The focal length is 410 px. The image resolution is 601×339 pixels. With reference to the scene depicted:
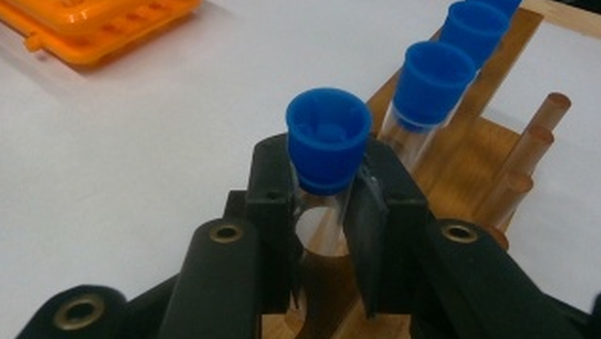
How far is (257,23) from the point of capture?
0.342 metres

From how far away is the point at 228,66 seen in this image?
0.299 m

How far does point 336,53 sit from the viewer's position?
0.319 meters

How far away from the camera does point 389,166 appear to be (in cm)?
8.7

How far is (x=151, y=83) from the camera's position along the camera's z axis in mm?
281

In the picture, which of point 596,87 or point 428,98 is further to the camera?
point 596,87

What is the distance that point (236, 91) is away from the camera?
0.281 meters

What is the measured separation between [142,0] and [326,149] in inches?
10.40

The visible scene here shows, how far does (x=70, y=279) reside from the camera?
185 millimetres

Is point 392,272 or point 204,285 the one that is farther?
point 392,272

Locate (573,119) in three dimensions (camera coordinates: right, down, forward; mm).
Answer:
(183, -34, 283)

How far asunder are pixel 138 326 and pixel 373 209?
0.045m

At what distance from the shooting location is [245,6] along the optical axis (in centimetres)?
36.0

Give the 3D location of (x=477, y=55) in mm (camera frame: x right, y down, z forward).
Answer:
(49, -32, 114)

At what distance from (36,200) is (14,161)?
0.037m

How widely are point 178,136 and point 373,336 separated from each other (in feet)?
0.522

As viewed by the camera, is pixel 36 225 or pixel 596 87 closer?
pixel 36 225

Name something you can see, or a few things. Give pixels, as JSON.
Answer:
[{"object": "wooden rack", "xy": [462, 149]}]
